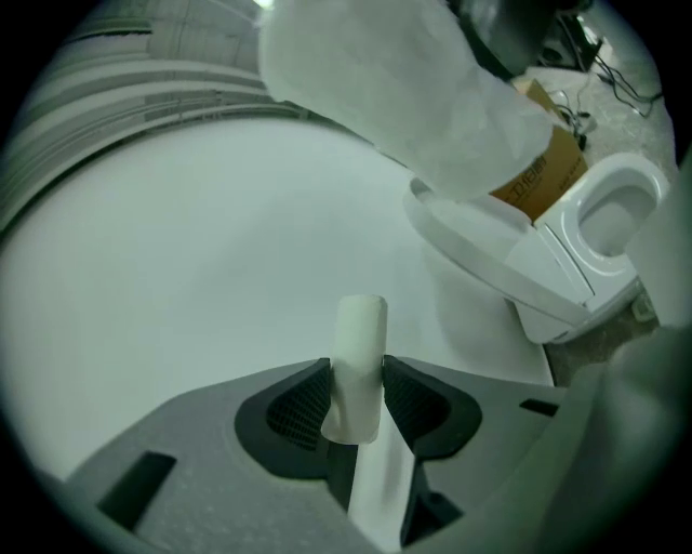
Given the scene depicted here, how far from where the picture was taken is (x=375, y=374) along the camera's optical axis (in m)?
0.106

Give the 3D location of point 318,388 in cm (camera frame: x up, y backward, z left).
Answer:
(-7.1, -9.0, 1.9)

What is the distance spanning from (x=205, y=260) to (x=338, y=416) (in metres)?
0.270

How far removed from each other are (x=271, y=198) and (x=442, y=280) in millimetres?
447

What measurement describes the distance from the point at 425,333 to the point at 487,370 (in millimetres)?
168

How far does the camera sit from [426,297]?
0.308 metres

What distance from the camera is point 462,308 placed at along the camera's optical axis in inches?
12.49

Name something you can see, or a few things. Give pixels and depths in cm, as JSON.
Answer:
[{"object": "old core", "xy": [359, 337], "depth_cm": 11.5}]

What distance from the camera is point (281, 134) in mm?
809

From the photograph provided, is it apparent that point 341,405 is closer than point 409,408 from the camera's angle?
No

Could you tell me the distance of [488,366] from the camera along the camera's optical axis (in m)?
0.244

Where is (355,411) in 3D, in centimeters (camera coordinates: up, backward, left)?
(-9.9, -10.0, -0.4)

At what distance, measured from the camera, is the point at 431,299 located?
30.9 centimetres

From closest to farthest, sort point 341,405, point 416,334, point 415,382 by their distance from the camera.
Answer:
1. point 415,382
2. point 341,405
3. point 416,334

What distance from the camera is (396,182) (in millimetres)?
599

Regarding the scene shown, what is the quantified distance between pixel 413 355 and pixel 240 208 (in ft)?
1.403

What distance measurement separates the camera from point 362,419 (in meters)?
0.099

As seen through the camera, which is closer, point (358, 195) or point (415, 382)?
point (415, 382)
